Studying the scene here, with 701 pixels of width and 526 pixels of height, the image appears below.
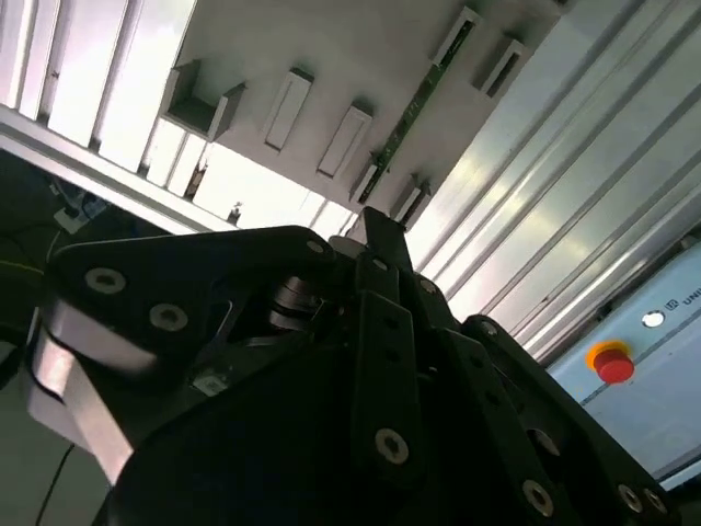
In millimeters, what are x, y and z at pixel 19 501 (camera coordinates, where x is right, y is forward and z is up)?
(-1031, 1345, -756)

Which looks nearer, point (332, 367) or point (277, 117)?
point (332, 367)

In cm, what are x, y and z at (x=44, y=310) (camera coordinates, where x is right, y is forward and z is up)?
(-5.1, 7.2, -0.9)

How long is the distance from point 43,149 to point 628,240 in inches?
18.98

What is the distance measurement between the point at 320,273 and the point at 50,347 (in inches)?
2.37

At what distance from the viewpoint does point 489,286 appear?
390mm

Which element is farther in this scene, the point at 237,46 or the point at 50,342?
the point at 237,46

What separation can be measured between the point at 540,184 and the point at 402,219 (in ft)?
0.369

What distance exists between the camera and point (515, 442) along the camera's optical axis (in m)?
0.076

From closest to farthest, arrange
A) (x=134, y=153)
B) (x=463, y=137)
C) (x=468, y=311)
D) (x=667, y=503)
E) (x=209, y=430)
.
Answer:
(x=209, y=430), (x=667, y=503), (x=463, y=137), (x=134, y=153), (x=468, y=311)

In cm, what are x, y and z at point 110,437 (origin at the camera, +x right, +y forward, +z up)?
(-3.8, 6.8, -2.8)

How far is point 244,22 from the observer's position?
0.920 feet

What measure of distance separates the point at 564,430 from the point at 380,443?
56 millimetres

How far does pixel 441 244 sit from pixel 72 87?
30.9 centimetres

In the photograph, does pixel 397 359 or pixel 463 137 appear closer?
pixel 397 359

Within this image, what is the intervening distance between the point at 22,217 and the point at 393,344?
1583mm

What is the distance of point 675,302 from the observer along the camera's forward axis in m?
0.348

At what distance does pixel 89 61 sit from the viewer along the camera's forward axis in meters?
0.305

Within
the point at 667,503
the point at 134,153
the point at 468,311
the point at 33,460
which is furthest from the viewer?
the point at 33,460

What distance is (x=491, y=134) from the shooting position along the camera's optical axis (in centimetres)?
31.8

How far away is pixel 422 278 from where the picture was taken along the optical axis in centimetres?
13.5

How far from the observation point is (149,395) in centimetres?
7.3

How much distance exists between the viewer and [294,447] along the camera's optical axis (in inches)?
2.61
